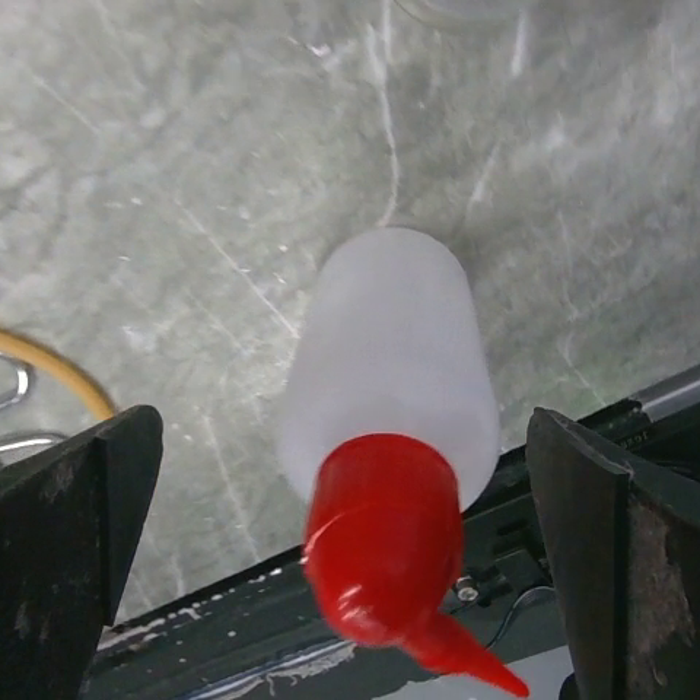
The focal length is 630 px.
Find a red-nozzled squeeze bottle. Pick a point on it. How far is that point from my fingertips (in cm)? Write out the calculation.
Where the fingertips would meet: at (342, 426), depth ~ 14.9 cm
Red-nozzled squeeze bottle: at (388, 429), depth ~ 14.6 cm
Forward = object depth - fingertip depth = 14.6 - 14.9 = -0.3 cm
Right of the fingertips ~ 1.1 cm
Down from the fingertips ~ 0.0 cm
Straight-line distance = sqrt(forward**2 + right**2 + down**2) = sqrt((-0.3)**2 + 1.1**2 + 0.0**2) = 1.1 cm
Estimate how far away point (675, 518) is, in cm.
8.1
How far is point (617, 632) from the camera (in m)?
0.096
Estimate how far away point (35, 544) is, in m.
0.094
